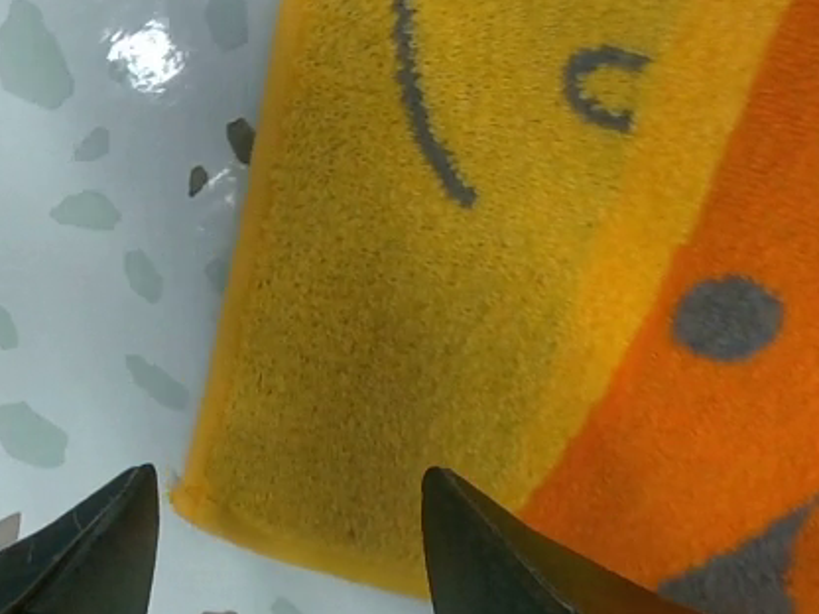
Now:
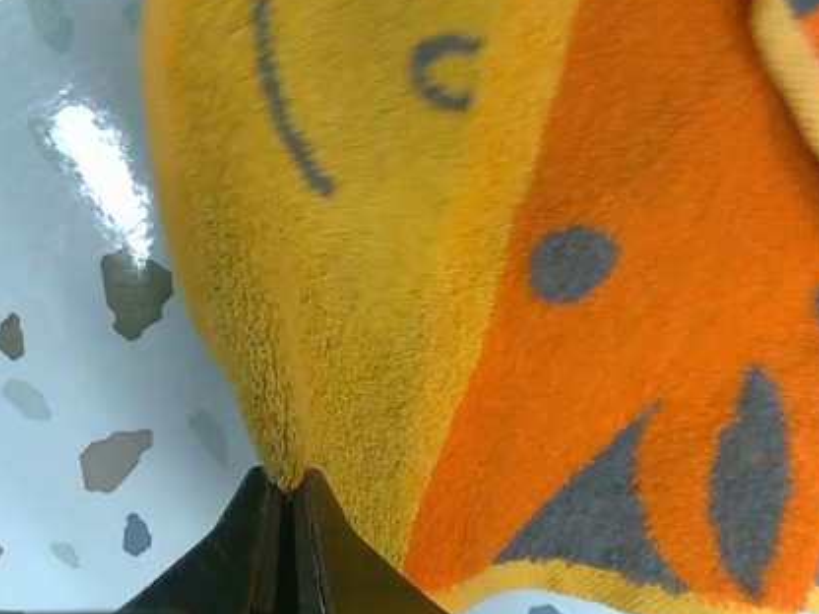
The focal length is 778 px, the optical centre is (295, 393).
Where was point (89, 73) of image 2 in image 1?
[177, 319]
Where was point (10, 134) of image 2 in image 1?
[112, 368]
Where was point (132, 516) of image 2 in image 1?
out of view
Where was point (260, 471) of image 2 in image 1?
on the gripper
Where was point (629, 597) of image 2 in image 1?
out of view
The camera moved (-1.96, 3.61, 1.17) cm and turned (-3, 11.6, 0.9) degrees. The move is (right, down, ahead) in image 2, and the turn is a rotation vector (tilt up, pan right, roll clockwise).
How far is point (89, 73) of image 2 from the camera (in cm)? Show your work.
Match in image 1: (177, 319)
Lens distortion: small
With the camera's turn undone = (177, 319) rotated by (3, -11.6, -0.9) degrees = (5, 276)
Disparity in y = 276 − 73 = 203 px
Pixels from centre = 276 − 393 = -117 px
Depth = (focal length × move down − pixels from centre × move ahead) ÷ disparity = (778 × 3.61 − (-117) × 1.17) ÷ 203 = (2808.58 − (-136.89)) ÷ 203 = 2945.47 ÷ 203 = 14.5 cm
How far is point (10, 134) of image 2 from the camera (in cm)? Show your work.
Match in image 1: (112, 368)
Lens distortion: small
With the camera's turn undone = (112, 368) rotated by (3, -11.6, -0.9) degrees = (-67, 328)
Disparity in y = 328 − 134 = 194 px
Pixels from centre = 328 − 393 = -65 px
Depth = (focal length × move down − pixels from centre × move ahead) ÷ disparity = (778 × 3.61 − (-65) × 1.17) ÷ 194 = (2808.58 − (-76.05)) ÷ 194 = 2884.63 ÷ 194 = 14.9 cm
